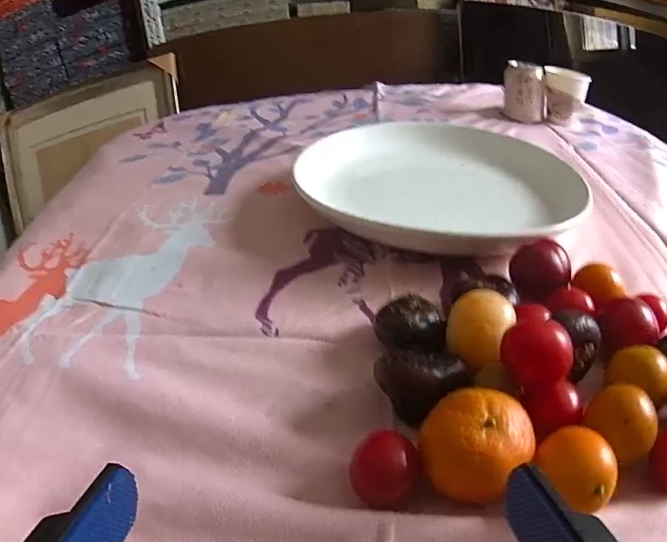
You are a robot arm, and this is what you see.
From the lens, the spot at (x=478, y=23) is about 115.5 centimeters away.
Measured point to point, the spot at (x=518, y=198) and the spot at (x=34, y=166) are 146.1 centimeters apart.
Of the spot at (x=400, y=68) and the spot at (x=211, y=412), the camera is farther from the spot at (x=400, y=68).
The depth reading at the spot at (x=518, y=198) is 38.3 centimeters.
